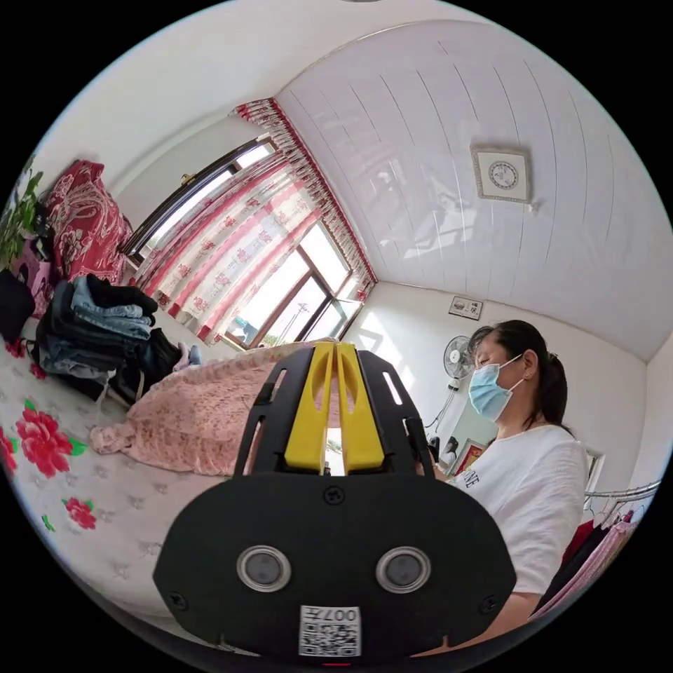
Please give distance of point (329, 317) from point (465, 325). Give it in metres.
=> 1.95
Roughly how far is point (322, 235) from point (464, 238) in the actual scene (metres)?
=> 1.82
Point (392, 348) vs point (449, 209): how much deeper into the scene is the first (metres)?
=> 1.01
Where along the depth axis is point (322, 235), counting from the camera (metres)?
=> 2.50
